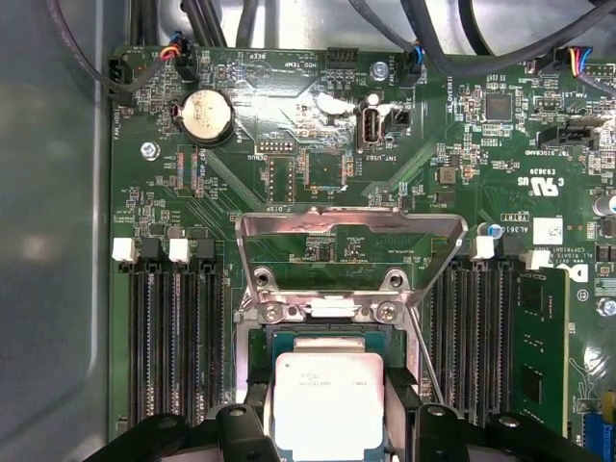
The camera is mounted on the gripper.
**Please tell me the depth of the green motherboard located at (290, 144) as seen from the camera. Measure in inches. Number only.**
6.3

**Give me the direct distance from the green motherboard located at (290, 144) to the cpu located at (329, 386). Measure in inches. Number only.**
3.9

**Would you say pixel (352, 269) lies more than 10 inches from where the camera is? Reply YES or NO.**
NO

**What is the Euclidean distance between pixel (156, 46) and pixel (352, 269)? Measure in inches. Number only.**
4.9

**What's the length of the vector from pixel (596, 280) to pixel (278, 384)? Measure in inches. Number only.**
5.7

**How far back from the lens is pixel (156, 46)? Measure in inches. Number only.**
6.2

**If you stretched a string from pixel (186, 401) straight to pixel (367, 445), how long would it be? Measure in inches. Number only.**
3.0

